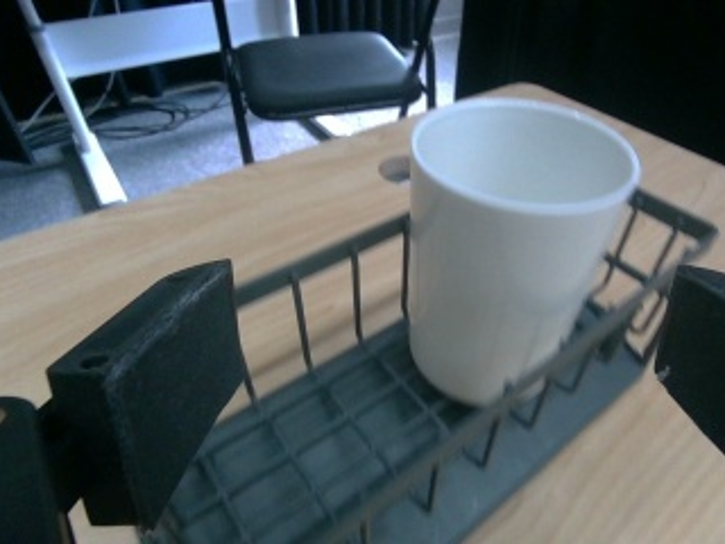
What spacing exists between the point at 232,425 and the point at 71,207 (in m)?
1.55

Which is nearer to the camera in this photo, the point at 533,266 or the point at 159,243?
the point at 533,266

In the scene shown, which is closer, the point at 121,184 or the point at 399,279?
the point at 399,279

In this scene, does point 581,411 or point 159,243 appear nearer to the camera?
point 581,411

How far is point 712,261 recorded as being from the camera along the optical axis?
335 mm

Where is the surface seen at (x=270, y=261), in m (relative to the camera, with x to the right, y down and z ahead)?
(-0.063, -0.007, 0.347)

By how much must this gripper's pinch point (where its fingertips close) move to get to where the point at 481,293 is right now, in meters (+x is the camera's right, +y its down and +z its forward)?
(0.019, -0.001, 0.043)

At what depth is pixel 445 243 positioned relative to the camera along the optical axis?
0.493 ft

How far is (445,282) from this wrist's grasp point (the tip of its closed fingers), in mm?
50

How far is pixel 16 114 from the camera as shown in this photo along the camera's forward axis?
5.906 feet

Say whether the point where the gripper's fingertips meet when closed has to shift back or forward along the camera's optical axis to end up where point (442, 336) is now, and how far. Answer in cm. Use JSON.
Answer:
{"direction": "forward", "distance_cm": 6.9}

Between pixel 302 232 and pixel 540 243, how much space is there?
10.03 inches

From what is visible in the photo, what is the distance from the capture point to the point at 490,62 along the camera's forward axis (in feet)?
4.41

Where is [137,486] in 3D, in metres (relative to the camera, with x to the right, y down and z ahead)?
(-0.030, 0.028, 0.067)

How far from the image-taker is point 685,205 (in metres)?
0.39

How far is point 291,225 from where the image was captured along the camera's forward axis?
1.240 feet

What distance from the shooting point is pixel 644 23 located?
45.92 inches

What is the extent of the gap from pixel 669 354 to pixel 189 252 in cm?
32.5

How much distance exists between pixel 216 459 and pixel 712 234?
0.22 meters

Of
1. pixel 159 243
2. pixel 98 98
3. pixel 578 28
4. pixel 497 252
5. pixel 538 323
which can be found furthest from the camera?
pixel 98 98

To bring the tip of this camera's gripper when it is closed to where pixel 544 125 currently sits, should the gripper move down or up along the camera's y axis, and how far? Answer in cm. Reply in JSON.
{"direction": "up", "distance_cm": 6.2}

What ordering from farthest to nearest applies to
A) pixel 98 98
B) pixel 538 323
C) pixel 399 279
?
pixel 98 98, pixel 399 279, pixel 538 323

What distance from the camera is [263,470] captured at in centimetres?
19.2

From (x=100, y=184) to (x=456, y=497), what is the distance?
1.58 metres

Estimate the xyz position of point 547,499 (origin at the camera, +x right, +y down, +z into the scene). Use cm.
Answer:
(8.4, 10.4, 21.7)

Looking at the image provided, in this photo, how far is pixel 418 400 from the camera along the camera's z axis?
208mm

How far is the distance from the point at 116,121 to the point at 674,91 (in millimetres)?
1847
